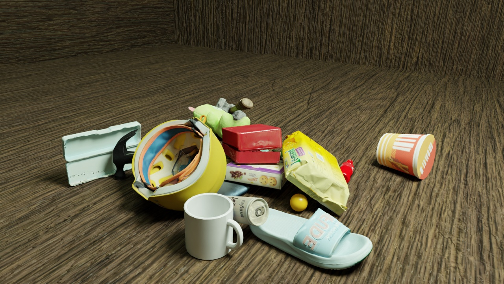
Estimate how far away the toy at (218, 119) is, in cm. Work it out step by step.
Endpoints: (193, 108), (250, 124)
Real span ≈ 20.0 cm
Span in pixels = √((250 − 193)² + (124 − 108)²) = 59 px
Focal length ≈ 360 px
Distance = focal length × real span / span in pixels = 360 × 20.0 / 59 = 122.0 cm
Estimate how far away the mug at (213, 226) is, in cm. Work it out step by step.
Endpoints: (213, 193), (213, 259)
Real span ≈ 12.5 cm
Span in pixels = 259 − 193 = 66 px
Distance = focal length × real span / span in pixels = 360 × 12.5 / 66 = 68.2 cm
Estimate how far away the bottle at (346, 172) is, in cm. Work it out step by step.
Endpoints: (341, 164), (349, 181)
Real span ≈ 5.2 cm
Span in pixels = √((349 − 341)² + (181 − 164)²) = 19 px
Distance = focal length × real span / span in pixels = 360 × 5.2 / 19 = 98.5 cm
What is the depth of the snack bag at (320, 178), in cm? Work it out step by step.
Endpoints: (282, 146), (349, 195)
Real span ≈ 20.3 cm
Span in pixels = √((349 − 282)² + (195 − 146)²) = 83 px
Distance = focal length × real span / span in pixels = 360 × 20.3 / 83 = 88.0 cm
